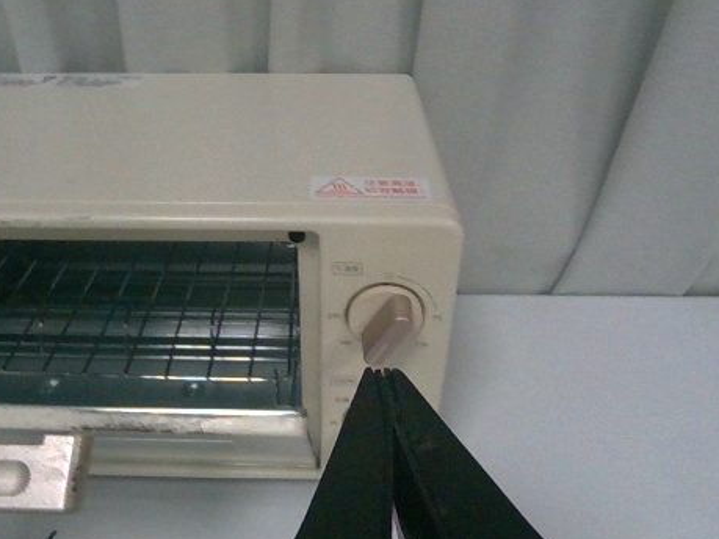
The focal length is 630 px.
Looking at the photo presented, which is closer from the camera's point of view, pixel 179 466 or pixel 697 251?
pixel 179 466

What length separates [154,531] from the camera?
1.178 ft

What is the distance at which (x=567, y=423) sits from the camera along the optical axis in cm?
44.9

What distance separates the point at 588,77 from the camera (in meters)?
0.442

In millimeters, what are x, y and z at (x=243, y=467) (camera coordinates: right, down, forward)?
(-67, 113, 358)

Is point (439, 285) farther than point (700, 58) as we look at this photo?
No

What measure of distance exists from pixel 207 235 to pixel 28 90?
0.713ft

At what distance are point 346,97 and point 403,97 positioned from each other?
0.035m

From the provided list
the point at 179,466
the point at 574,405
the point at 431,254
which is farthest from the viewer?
the point at 574,405

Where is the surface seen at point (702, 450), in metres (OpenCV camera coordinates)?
(0.227, 0.120, 0.438)

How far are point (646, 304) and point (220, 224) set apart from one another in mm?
426

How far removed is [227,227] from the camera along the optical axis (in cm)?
26.4

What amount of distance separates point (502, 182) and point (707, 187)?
14.8 centimetres

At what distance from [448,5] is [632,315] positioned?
1.004 feet

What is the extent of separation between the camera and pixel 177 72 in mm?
418

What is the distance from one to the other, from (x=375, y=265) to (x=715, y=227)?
356mm

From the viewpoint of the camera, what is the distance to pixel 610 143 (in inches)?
18.65

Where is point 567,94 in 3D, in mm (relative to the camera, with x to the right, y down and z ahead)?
(147, -124, 448)

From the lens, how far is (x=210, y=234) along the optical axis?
0.268 metres

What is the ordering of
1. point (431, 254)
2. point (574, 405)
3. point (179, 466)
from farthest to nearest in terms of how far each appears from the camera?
1. point (574, 405)
2. point (179, 466)
3. point (431, 254)

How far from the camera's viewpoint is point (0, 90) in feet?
1.261

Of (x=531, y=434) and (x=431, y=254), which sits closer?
(x=431, y=254)

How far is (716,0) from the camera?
395 millimetres
